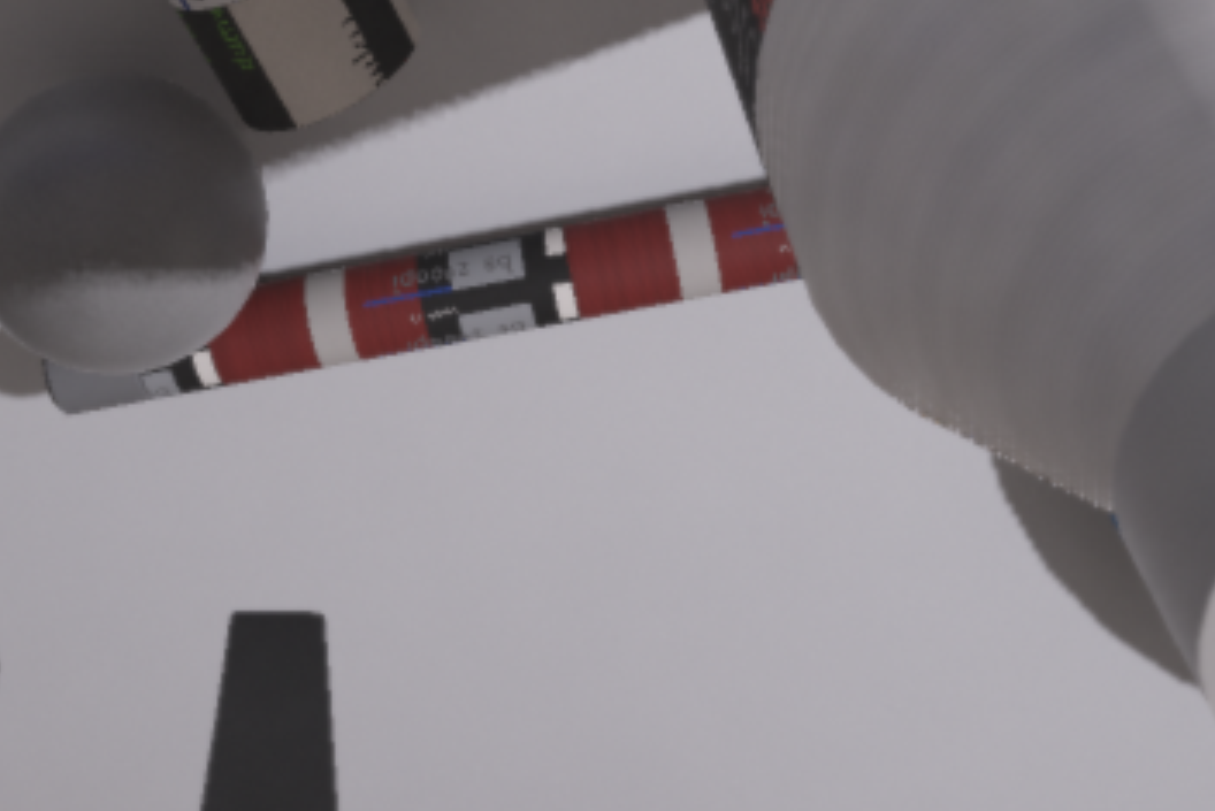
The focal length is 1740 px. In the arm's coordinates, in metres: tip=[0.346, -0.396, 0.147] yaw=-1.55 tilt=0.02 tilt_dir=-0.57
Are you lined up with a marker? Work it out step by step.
Marker: at (467, 295)
Where the gripper would land: (229, 62)
Offset right in the picture ≈ 0.029 m
Offset up in the picture ≈ -0.043 m
Picture right, in the arm's axes = (cos(yaw), sin(yaw)) = (cos(-1.55), sin(-1.55)) = (0.021, -1.000)
Picture up, in the arm's axes = (-sin(yaw), cos(yaw)) = (1.000, 0.021)
Move = offset right · picture right + offset up · picture up = 0.029 · (0.021, -1.000) + (-0.043) · (1.000, 0.021) = (-0.042, -0.030) m
Goal = tip + move = (0.346, -0.396) + (-0.042, -0.030) = (0.304, -0.426) m
Distance to move = √((-0.042)² + (-0.030)²) = 0.052 m
Lined up (within 0.02 m)? 0.052 ≥ 0.02, so no
